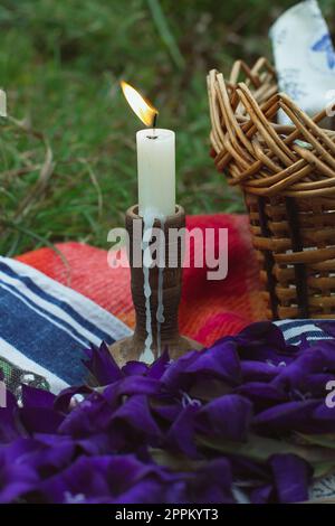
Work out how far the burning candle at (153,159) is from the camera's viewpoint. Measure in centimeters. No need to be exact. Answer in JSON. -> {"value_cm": 81}
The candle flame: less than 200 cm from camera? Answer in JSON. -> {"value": true}
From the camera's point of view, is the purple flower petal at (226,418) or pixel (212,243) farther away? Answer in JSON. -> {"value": "pixel (212,243)"}
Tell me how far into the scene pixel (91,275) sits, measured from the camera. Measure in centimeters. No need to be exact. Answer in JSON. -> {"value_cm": 98}
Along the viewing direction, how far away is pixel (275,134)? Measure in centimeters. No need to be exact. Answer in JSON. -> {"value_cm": 82}
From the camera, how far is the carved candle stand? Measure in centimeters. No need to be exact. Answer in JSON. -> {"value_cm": 83}
